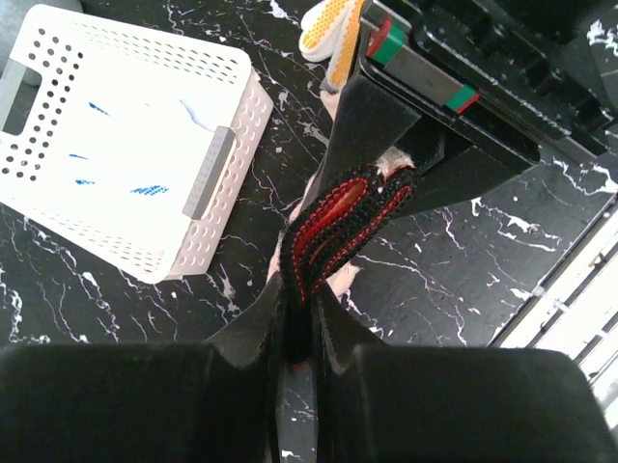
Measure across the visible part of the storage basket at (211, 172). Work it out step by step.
True span ≈ 20.7 cm
Opposite edges: (76, 243), (161, 32)
Span in the image = sqrt((161 - 76)^2 + (243 - 32)^2) = 227 px
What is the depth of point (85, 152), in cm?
45.2
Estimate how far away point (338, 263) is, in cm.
12.8
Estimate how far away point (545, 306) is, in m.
0.293
